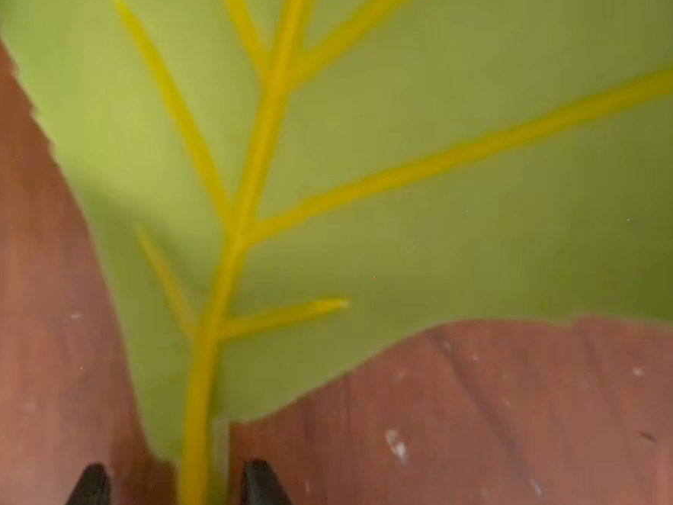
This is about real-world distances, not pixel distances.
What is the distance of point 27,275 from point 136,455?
41mm

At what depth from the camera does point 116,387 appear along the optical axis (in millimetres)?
100

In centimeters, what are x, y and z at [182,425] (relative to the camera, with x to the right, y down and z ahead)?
(-3.0, 3.2, 9.9)

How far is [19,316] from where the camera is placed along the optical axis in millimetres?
94

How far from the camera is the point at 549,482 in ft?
0.39

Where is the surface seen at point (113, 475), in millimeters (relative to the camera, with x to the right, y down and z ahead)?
(-45, 43, 100)

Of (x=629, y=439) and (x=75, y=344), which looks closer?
(x=75, y=344)

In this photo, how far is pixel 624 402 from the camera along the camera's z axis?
12.3 centimetres

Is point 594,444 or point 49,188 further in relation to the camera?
point 594,444

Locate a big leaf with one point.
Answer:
(424, 30)

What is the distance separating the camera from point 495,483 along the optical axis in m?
0.12

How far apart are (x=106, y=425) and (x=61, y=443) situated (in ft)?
0.03

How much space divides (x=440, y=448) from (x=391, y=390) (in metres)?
0.01

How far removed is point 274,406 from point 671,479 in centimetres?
7.6

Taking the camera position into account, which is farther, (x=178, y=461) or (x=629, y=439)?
(x=629, y=439)

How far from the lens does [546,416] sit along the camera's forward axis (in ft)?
0.39

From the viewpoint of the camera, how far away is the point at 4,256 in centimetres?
9.3

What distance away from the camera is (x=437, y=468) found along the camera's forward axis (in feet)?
0.38
